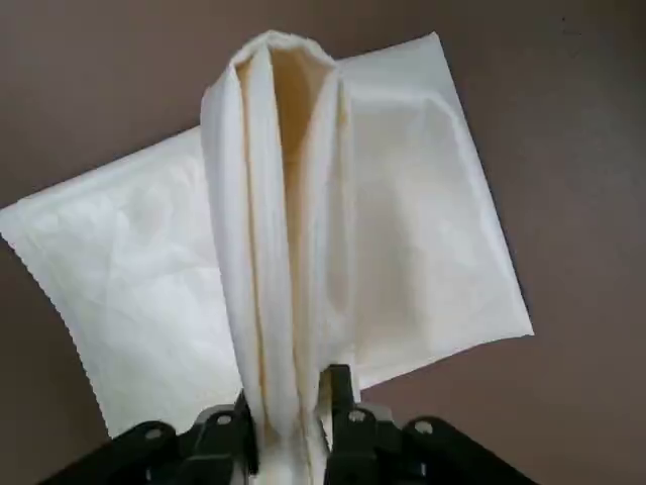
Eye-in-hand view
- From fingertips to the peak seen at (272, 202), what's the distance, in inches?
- My estimate: 3.2 inches.
